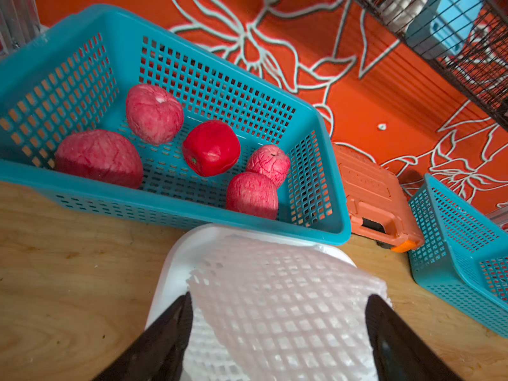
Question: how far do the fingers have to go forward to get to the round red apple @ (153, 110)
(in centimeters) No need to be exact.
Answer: 21 centimeters

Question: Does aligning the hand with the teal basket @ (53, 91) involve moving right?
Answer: No

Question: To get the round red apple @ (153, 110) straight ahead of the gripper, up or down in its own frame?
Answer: Up

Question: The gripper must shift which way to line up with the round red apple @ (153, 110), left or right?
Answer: Left

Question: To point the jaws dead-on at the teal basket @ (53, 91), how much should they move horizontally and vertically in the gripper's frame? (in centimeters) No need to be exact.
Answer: 22 centimeters to the left and 7 centimeters up

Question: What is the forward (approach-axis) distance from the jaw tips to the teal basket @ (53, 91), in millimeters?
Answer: 158 millimeters

